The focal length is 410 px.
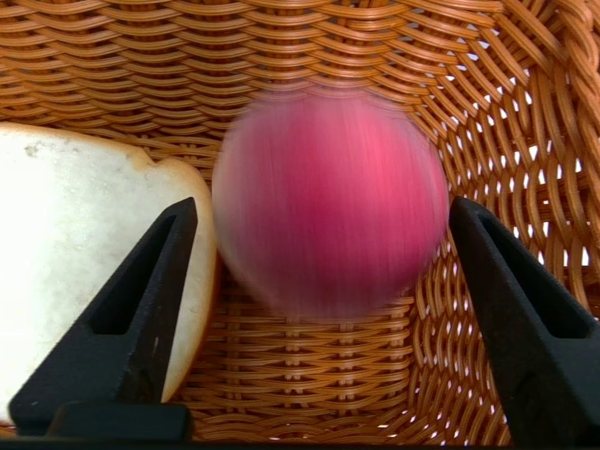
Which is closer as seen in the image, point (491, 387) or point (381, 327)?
point (491, 387)

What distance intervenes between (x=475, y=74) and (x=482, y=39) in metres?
0.011

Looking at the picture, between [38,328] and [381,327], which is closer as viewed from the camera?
[38,328]

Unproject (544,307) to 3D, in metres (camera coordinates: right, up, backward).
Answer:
(0.050, -0.017, -0.085)

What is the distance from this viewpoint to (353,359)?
17.4cm

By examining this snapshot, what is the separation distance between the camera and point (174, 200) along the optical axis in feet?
0.507

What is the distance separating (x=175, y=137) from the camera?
183mm

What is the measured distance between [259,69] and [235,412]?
140 millimetres

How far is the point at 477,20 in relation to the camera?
0.132 m

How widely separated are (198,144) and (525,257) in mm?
140

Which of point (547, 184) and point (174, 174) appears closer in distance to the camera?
point (547, 184)

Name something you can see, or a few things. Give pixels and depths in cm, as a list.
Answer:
- bread slice [8,249]: 14.4 cm

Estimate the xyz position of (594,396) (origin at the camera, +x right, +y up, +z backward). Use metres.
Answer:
(0.045, -0.026, -0.063)

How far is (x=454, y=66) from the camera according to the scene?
0.147m

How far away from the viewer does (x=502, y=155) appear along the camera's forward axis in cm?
14.0

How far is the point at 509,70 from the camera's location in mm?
133

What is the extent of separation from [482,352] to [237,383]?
0.319ft

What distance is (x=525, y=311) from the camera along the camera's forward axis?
0.079m
